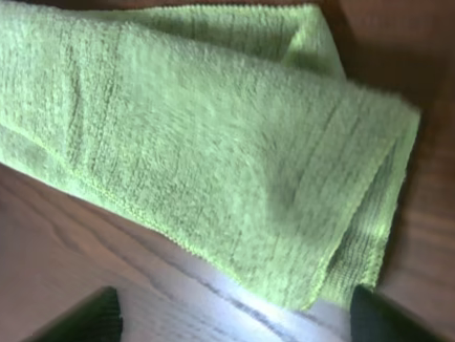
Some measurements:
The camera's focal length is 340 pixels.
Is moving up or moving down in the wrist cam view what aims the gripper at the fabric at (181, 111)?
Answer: up
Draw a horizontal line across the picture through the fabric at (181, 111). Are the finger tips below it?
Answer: yes
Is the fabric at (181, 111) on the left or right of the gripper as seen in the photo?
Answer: left
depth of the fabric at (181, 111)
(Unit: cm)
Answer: 14.7
